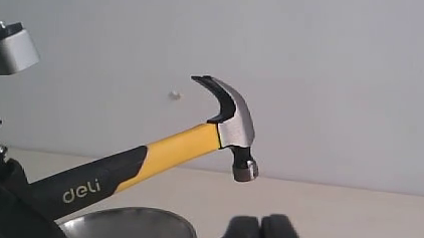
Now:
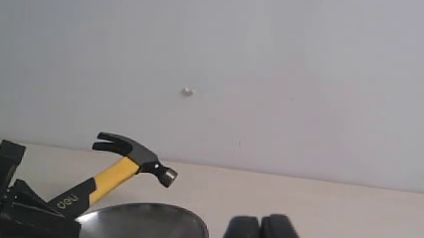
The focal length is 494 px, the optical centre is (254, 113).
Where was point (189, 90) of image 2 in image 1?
[177, 94]
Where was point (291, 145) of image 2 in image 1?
[278, 147]
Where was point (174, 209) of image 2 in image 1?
[160, 213]
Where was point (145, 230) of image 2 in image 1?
[132, 235]
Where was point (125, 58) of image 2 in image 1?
[110, 63]
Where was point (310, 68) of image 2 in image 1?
[296, 71]
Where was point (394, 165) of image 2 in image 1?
[379, 166]
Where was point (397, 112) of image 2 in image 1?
[382, 114]
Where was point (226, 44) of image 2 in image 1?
[212, 48]
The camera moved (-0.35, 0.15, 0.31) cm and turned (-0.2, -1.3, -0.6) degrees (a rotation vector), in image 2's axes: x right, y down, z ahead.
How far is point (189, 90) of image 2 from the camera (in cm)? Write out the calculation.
Same point in image 1: (177, 94)
Lens distortion: small
Without the rotation = (177, 94) rotated by (0.2, 1.3, 0.6) degrees = (189, 92)
Shift in y = 92 - 90 = 2 px, too small to triangulate
Estimated depth ≈ 82.6 cm
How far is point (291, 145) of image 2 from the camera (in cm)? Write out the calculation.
Same point in image 1: (278, 147)
Lens distortion: small
Without the rotation = (278, 147) rotated by (0.2, 1.3, 0.6) degrees = (289, 146)
Shift in x = 289 - 291 = -2 px, too small to triangulate
Estimated depth ≈ 77.4 cm
